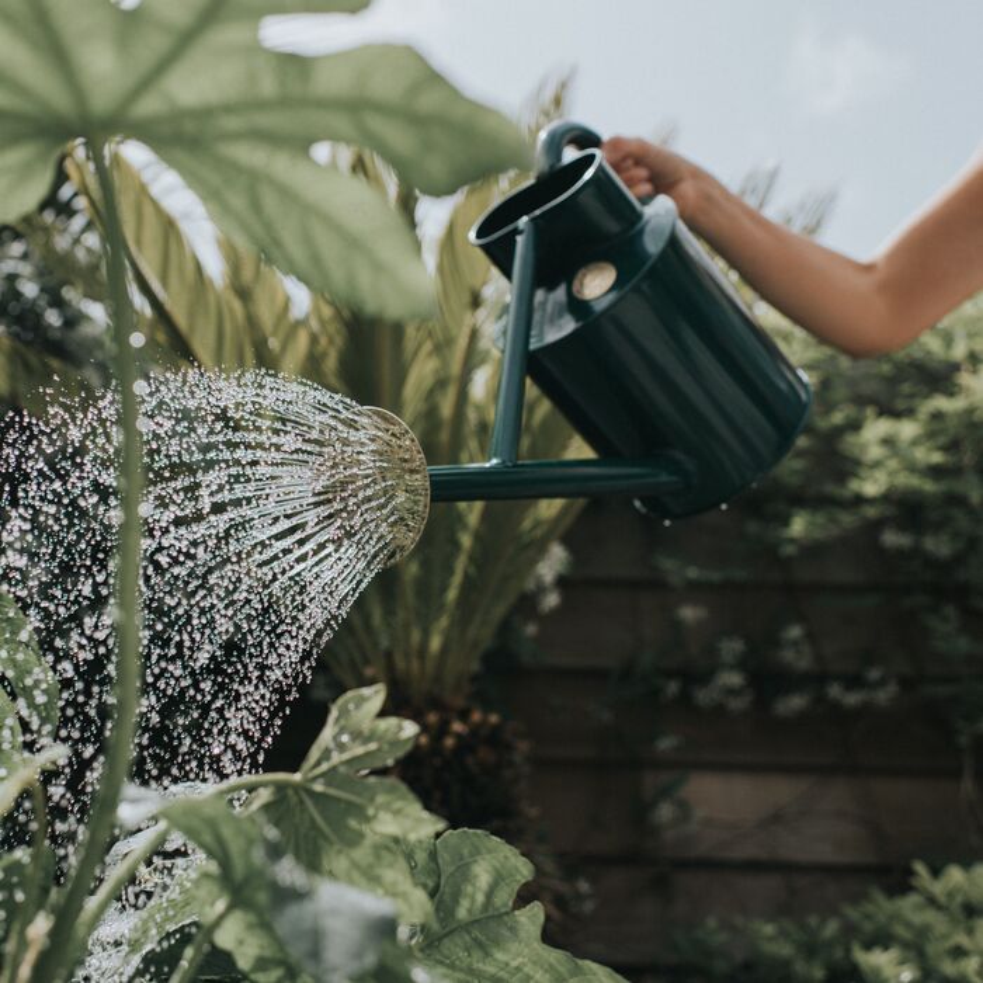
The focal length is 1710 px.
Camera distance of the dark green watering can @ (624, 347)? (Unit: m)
1.50

